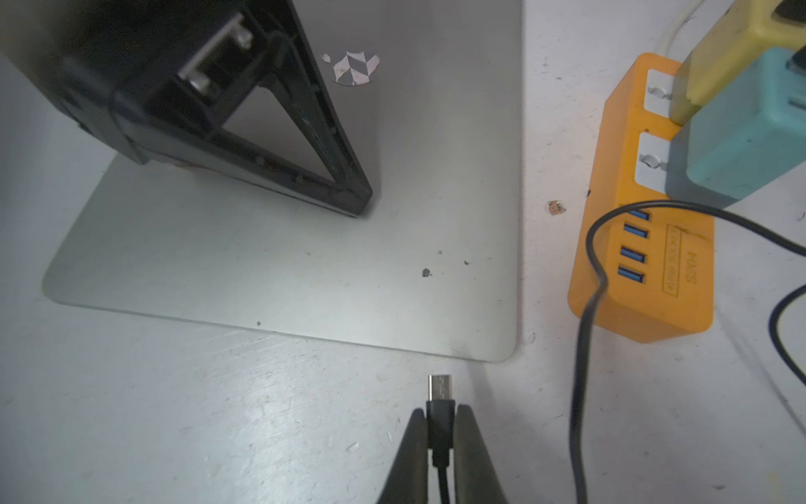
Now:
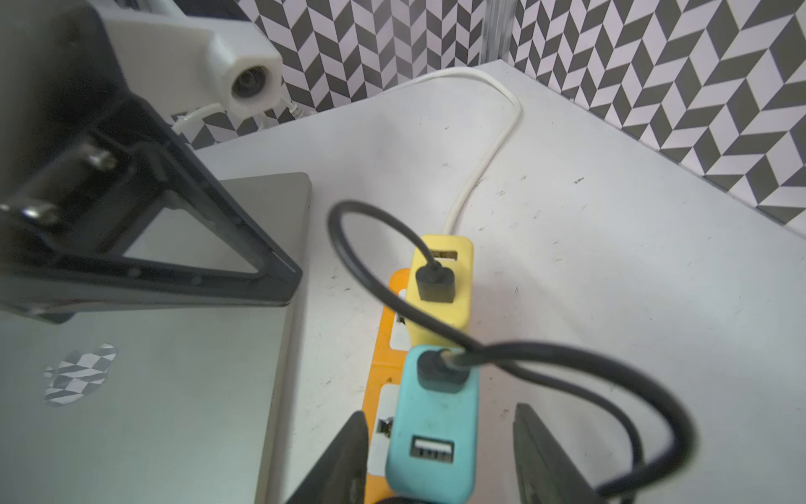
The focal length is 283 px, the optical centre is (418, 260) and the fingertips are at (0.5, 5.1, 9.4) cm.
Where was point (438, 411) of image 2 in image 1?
[803, 86]
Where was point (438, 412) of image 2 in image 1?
[803, 86]
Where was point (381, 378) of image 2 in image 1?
[639, 127]
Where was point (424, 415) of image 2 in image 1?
[795, 87]
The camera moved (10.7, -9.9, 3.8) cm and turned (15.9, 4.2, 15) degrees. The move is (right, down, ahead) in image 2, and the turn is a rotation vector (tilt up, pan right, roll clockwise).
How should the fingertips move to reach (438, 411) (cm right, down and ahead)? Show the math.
In image 1: (803, 86)
Lens distortion: small
Corrected for the turn = (803, 86) rotated by (-15.9, -4.2, -15) degrees = (667, 120)
Shift in y = 120 - 411 = -291 px
Pixels from centre = 120 - 260 = -140 px
Depth = (focal length · move down - pixels from centre · move ahead) / shift = (283 · (-9.9) - (-140) · 3.8) / (-291) = (-2801.7 - (-532)) / (-291) = -2269.7 / (-291) = 7.8 cm
Right of the camera ≈ 0.5 cm
Down from the camera ≈ 3.9 cm
Offset = (right, down, depth) - fingertips = (0.5, 3.9, 7.8) - (0.5, 5.1, 9.4) = (0.0, -1.2, -1.6) cm
Between the fingers? no
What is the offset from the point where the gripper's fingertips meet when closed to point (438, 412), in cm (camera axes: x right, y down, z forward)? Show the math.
In image 1: (803, 86)
Lens distortion: small
Corrected for the turn = (803, 86) rotated by (-15.9, -4.2, -15) degrees = (667, 120)
Shift in y = 120 - 412 = -292 px
Pixels from centre = 120 - 260 = -140 px
Depth = (focal length · move down - pixels from centre · move ahead) / shift = (283 · (-9.9) - (-140) · 3.8) / (-292) = (-2801.7 - (-532)) / (-292) = -2269.7 / (-292) = 7.8 cm
Right of the camera ≈ 0.5 cm
Down from the camera ≈ 3.9 cm
Offset = (right, down, depth) - fingertips = (0.5, 3.9, 7.8) - (0.5, 5.1, 9.4) = (0.0, -1.2, -1.6) cm
Between the fingers? no
